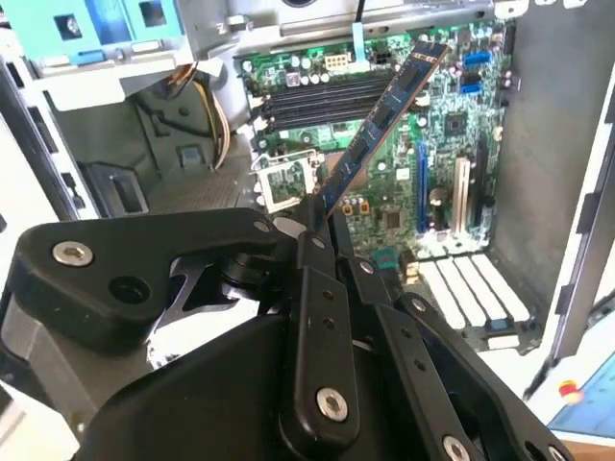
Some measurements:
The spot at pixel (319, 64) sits 338 millimeters from the camera.
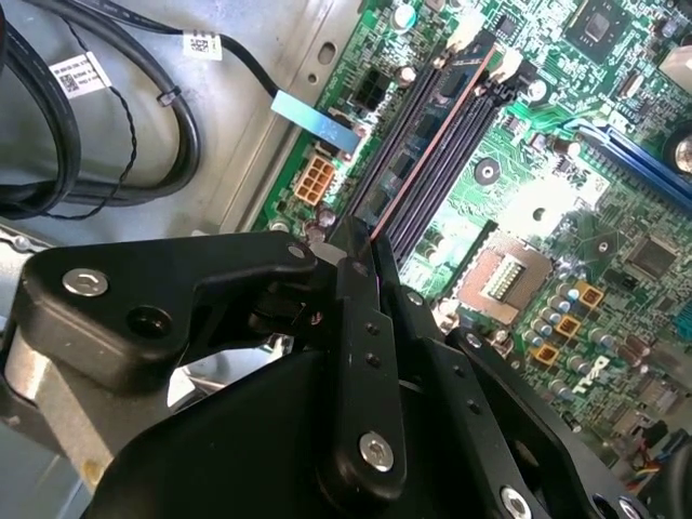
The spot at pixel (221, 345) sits 100 millimeters from the camera.
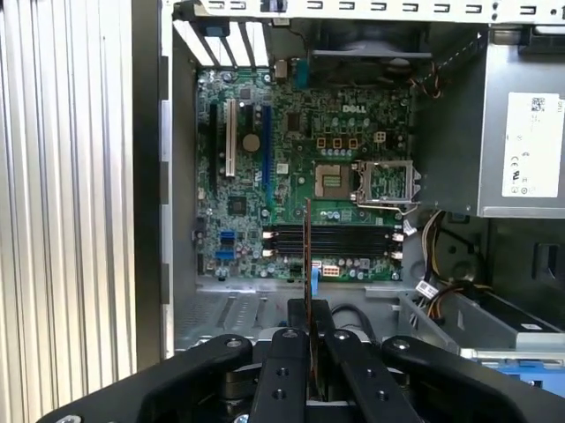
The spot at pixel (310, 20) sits 259 millimeters from the camera.
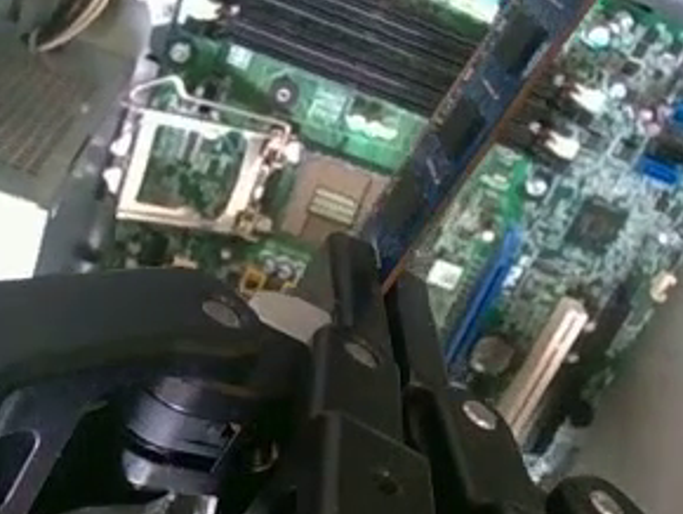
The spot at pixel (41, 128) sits 291 millimeters from the camera.
